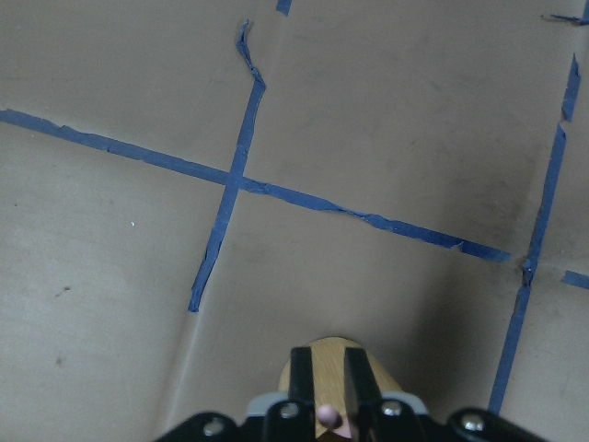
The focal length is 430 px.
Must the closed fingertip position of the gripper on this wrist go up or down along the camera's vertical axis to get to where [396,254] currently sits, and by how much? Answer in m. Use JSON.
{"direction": "up", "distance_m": 0.032}

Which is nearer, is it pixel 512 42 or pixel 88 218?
pixel 88 218

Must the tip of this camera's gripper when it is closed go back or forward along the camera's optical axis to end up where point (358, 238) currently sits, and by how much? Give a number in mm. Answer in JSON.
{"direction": "forward", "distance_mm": 161}

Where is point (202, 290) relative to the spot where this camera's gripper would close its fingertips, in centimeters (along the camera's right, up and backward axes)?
(-8.3, 0.7, -15.3)

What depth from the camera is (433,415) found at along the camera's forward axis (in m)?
0.319

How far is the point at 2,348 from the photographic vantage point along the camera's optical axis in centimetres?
30.4

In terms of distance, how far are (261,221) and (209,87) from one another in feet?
0.355

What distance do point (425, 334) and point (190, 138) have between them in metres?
0.229

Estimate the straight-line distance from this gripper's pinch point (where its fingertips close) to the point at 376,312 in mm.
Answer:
167

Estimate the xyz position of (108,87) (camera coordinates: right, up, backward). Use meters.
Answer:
(-0.142, 0.097, -0.315)

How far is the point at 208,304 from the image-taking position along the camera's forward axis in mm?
313

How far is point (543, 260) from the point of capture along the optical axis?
328 mm

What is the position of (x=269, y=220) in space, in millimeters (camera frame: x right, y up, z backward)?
(-23, -2, -318)

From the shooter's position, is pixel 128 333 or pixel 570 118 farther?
pixel 570 118

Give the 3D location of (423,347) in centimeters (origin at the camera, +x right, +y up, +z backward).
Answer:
(9.3, -9.8, -32.1)

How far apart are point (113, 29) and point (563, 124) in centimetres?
35.3

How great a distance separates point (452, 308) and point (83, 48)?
1.110 ft

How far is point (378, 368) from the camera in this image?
268 millimetres

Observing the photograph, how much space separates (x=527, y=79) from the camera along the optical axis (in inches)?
13.12

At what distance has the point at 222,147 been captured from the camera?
1.042ft

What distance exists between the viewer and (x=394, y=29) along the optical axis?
1.078 feet

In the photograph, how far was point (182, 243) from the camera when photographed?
1.028 feet

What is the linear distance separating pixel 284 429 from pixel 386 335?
228mm

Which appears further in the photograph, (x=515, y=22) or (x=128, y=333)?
(x=515, y=22)

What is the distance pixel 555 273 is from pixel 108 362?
34.3 centimetres
